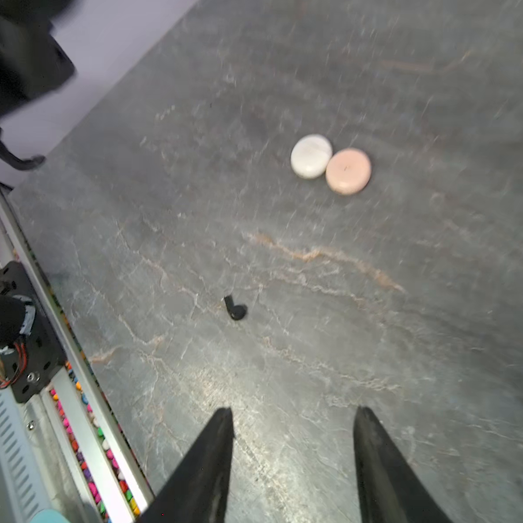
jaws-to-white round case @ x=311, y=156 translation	Right: 2.2 cm, up: 3.2 cm, forward: 29.9 cm
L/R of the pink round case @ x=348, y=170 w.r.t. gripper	Right
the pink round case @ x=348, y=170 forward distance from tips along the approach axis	27.0 cm
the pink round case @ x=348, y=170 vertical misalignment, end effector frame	Up: 2.2 cm
